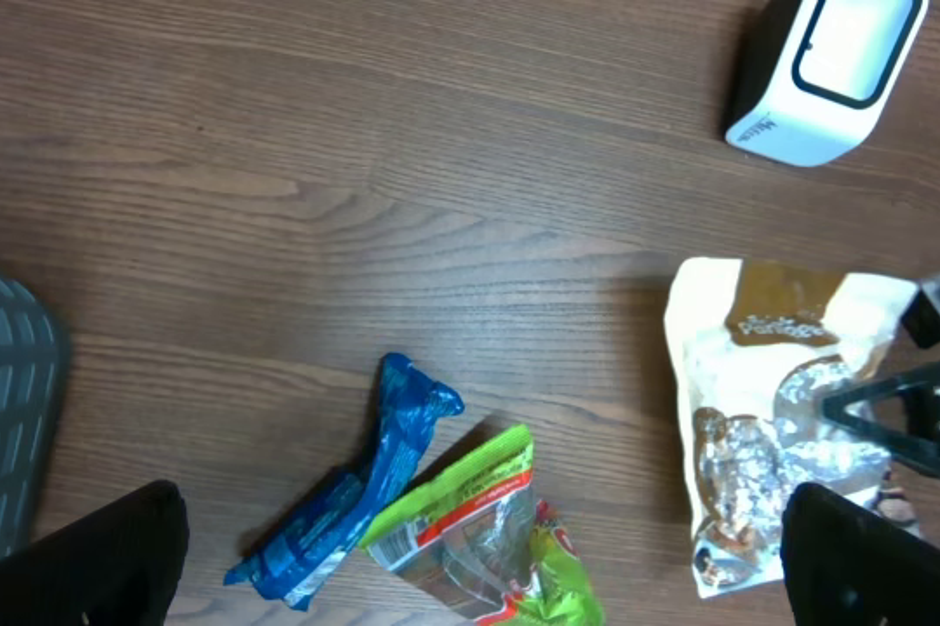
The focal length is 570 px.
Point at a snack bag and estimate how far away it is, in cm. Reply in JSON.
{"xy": [467, 538], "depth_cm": 34.5}
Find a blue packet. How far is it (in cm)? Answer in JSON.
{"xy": [293, 562], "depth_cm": 34.1}
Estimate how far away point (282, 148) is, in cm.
38.5
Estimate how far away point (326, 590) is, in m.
0.382
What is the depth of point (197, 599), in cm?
36.8
